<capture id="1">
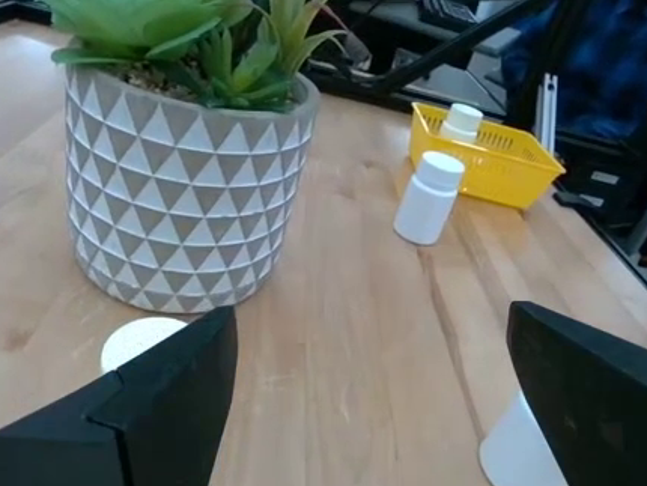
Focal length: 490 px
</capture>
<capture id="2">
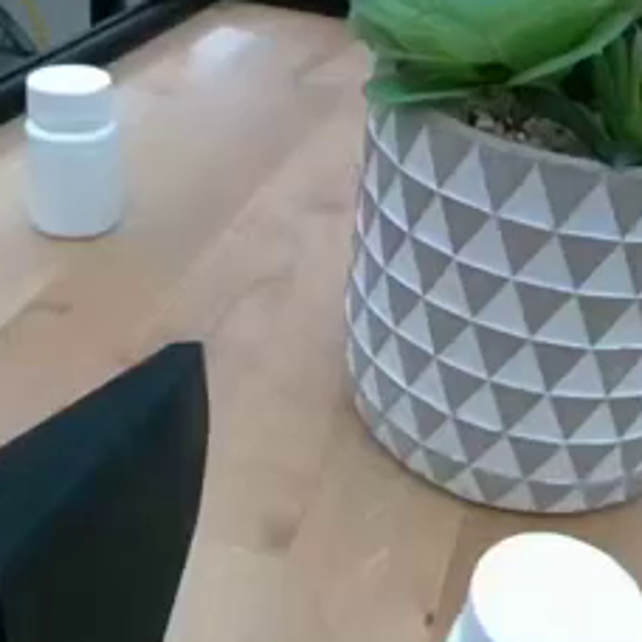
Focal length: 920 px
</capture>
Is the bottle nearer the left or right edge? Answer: left
